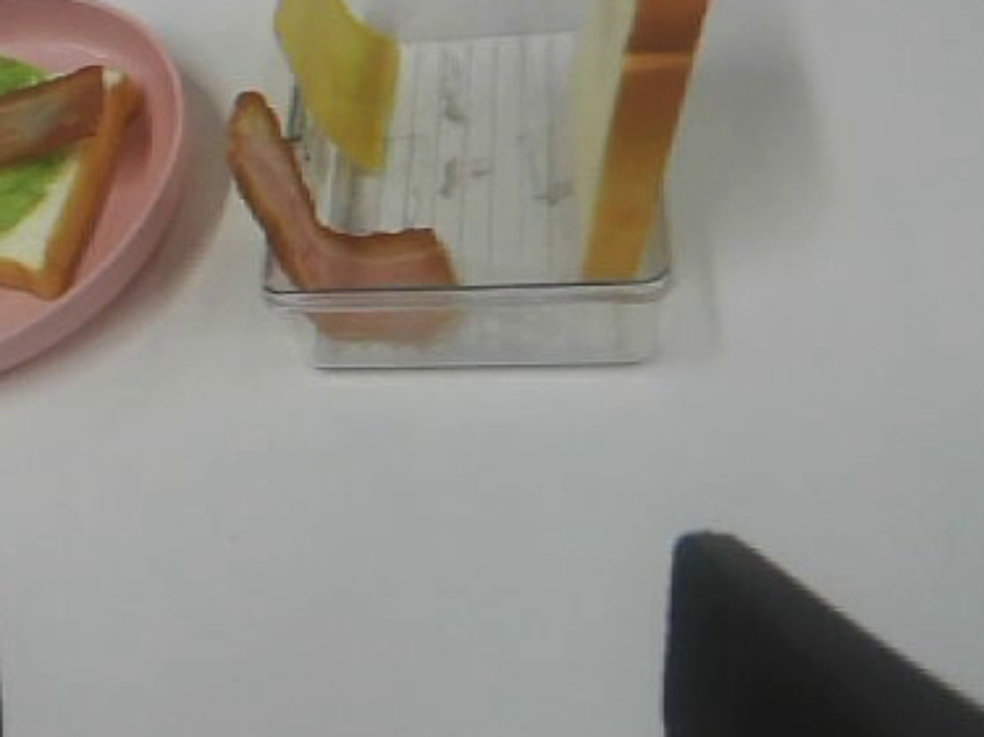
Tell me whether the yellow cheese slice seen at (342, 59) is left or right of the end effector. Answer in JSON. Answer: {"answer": "right"}
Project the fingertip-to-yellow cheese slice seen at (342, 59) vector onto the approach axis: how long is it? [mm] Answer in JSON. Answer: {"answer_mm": 420}
